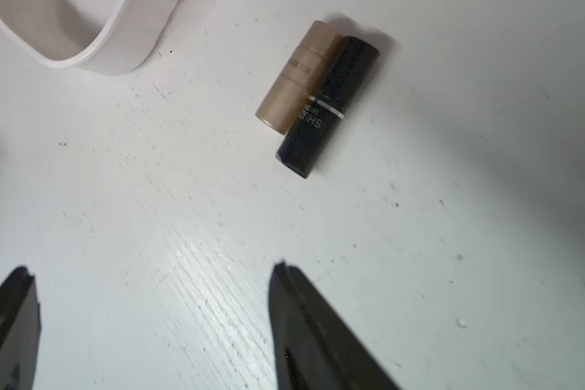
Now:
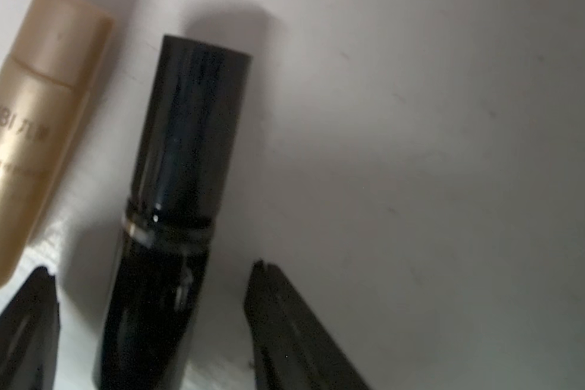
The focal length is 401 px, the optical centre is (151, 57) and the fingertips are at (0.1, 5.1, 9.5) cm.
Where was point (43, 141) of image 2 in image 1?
[308, 73]
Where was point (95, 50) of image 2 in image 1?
[332, 45]
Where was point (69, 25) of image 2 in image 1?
[324, 35]
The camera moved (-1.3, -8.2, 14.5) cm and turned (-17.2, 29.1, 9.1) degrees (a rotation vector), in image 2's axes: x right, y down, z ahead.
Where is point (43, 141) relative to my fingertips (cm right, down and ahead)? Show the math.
Same point in image 1: (308, 73)
Lens distortion: small
With the camera's turn undone = (308, 73) rotated by (17.2, -29.1, -9.1) degrees = (89, -58)
Parallax in y = -58 - 141 = -199 px
Pixels from centre = -58 - 57 = -115 px
Depth = (focal length × move down - pixels from centre × move ahead) / parallax = (401 × (-8.2) - (-115) × 14.5) / (-199) = (-3288.2 - (-1667.5)) / (-199) = -1620.7 / (-199) = 8.1 cm
Right of the camera = (x - centre x) × depth / focal length = (43 - 151) × 8.1 / 401 = -2.2 cm
Down from the camera = (y - centre y) × depth / focal length = (141 - 57) × 8.1 / 401 = 1.7 cm
From the fingertips = (right, down, depth) - fingertips = (-2.2, 1.7, 8.1) - (0.1, 5.1, 9.5) = (-2.3, -3.4, -1.4) cm
Would the fingertips close on that exact spot? no
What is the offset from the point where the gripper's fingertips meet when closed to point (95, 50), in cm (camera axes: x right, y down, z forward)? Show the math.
Same point in image 1: (332, 45)
Lens distortion: small
With the camera's turn undone = (332, 45) rotated by (17.2, -29.1, -9.1) degrees = (107, -88)
Parallax in y = -88 - 50 = -138 px
Pixels from centre = -88 - 57 = -145 px
Depth = (focal length × move down - pixels from centre × move ahead) / parallax = (401 × (-8.2) - (-145) × 14.5) / (-138) = (-3288.2 - (-2102.5)) / (-138) = -1185.7 / (-138) = 8.6 cm
Right of the camera = (x - centre x) × depth / focal length = (95 - 151) × 8.6 / 401 = -1.2 cm
Down from the camera = (y - centre y) × depth / focal length = (50 - 57) × 8.6 / 401 = -0.2 cm
From the fingertips = (right, down, depth) - fingertips = (-1.2, -0.2, 8.6) - (0.1, 5.1, 9.5) = (-1.3, -5.3, -0.9) cm
Would the fingertips close on that exact spot? no
